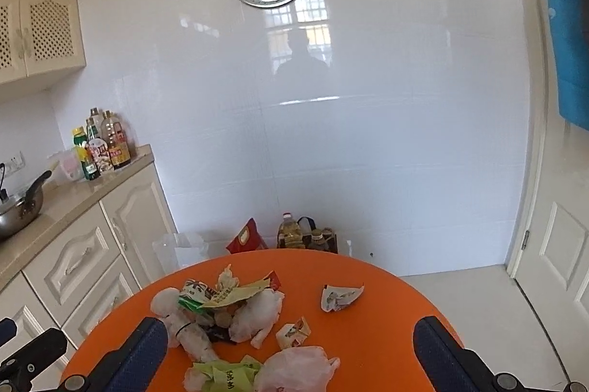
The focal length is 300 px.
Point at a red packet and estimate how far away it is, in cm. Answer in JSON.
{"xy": [247, 237], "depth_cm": 130.8}
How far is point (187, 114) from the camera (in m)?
1.149
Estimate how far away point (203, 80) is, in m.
1.069
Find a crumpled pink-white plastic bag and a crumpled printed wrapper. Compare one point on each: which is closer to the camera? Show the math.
Crumpled pink-white plastic bag: pixel (295, 381), depth ≈ 25.4 cm
Crumpled printed wrapper: pixel (341, 296), depth ≈ 40.6 cm
Comparison: 25.4 < 40.6
Answer: crumpled pink-white plastic bag
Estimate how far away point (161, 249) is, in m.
1.207
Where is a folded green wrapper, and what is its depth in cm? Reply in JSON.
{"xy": [225, 386], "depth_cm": 29.0}
